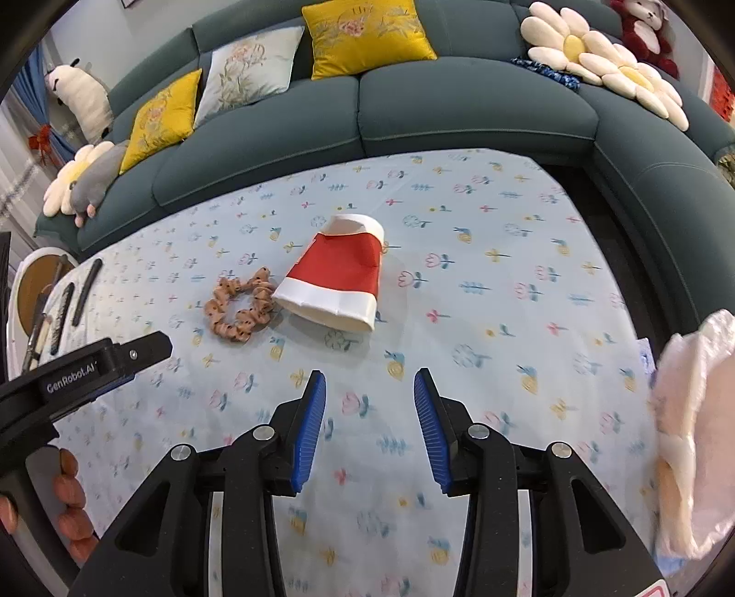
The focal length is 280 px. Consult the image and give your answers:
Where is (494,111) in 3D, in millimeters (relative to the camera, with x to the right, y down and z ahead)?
(309, -489, 531)

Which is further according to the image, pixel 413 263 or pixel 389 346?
pixel 413 263

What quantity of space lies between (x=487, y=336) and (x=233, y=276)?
25.1cm

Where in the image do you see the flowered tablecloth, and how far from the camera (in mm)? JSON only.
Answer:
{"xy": [506, 322], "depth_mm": 198}

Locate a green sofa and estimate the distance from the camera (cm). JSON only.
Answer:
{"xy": [460, 106], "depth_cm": 54.0}

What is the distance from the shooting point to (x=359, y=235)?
0.21 metres

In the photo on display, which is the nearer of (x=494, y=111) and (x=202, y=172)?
(x=494, y=111)

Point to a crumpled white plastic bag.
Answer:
(689,436)

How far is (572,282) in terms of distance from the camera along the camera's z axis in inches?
7.93

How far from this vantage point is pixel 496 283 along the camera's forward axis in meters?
0.22

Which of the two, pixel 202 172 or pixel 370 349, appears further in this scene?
pixel 202 172

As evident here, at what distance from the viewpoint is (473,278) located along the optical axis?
0.22 meters

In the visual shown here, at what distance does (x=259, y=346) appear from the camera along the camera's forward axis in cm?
22.9

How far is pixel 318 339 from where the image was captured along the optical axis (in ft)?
0.73

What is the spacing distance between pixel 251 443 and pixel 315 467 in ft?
0.40

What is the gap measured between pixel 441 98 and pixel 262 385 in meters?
0.71

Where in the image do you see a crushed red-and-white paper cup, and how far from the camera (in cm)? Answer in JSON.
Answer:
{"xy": [340, 280], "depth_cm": 20.6}

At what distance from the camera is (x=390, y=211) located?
277mm

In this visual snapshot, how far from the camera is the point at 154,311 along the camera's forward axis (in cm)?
27.9

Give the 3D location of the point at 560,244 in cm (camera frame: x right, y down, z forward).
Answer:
(18.1, -6.1, 22.1)

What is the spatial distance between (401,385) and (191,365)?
0.20 m

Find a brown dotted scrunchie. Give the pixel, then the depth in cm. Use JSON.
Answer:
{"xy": [241, 306], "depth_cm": 25.4}
